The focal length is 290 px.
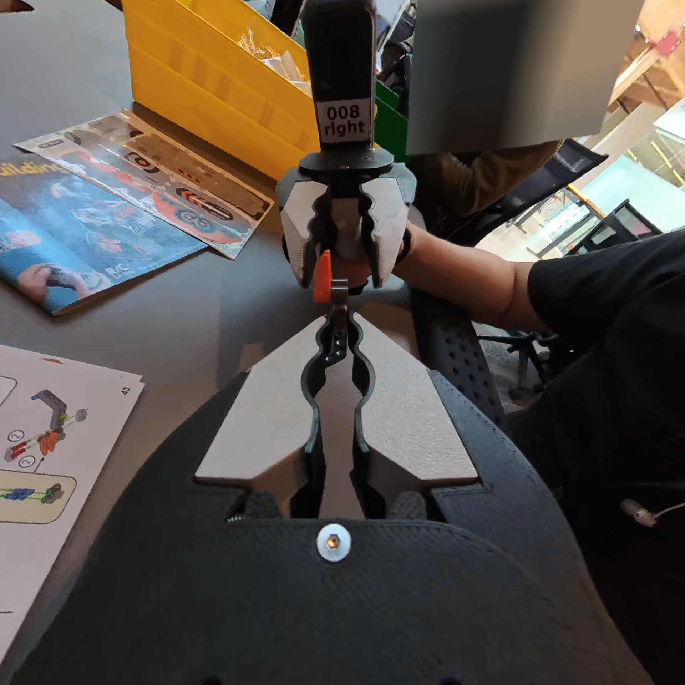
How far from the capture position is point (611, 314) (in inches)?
12.64

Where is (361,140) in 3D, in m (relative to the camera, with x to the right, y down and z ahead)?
(0.015, -0.163, 0.231)

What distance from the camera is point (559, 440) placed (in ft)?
1.02

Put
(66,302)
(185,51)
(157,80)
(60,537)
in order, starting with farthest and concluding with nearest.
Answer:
1. (157,80)
2. (185,51)
3. (66,302)
4. (60,537)

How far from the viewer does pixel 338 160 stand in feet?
0.72

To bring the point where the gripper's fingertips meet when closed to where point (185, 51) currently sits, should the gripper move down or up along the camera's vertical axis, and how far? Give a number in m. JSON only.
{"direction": "up", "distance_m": 0.268}

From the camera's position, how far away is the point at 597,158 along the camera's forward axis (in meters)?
0.88

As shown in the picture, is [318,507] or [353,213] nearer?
[318,507]

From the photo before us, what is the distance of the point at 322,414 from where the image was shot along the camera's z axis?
22.0 centimetres

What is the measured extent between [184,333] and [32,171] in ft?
0.53

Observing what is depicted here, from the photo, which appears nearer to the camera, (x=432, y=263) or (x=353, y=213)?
(x=353, y=213)

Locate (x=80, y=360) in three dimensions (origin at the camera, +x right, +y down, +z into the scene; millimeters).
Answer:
(-145, 10, 159)

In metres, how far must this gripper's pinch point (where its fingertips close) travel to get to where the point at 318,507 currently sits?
0.12

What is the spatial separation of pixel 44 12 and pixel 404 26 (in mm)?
3201

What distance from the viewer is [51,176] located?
0.689ft

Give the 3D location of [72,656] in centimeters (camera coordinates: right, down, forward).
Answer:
(-3.7, 4.3, 3.9)

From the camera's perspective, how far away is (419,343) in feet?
1.11

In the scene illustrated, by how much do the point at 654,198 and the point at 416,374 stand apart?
6.24 m

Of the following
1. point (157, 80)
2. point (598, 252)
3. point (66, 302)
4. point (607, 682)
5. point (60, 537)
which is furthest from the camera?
point (598, 252)

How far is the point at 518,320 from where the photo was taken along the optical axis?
16.19 inches

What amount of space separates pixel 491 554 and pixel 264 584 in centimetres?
3.8

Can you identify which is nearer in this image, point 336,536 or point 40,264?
point 336,536

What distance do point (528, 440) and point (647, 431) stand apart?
107mm

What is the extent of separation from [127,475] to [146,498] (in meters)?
0.11

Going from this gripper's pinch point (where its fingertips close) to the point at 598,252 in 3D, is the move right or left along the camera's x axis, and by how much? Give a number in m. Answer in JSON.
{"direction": "right", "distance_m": 0.314}

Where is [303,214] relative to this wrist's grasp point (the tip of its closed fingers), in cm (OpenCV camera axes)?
(-2.3, -6.1, 1.7)

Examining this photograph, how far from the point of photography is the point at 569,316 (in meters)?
0.36
